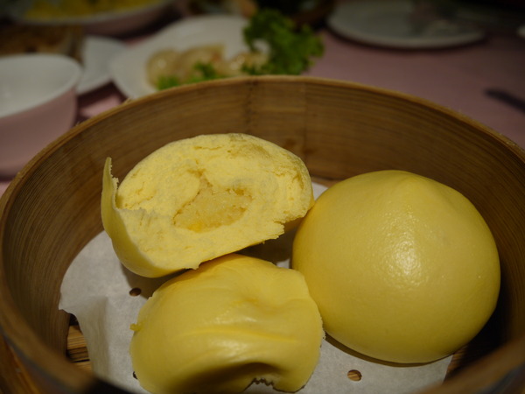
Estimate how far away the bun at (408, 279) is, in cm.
14.3
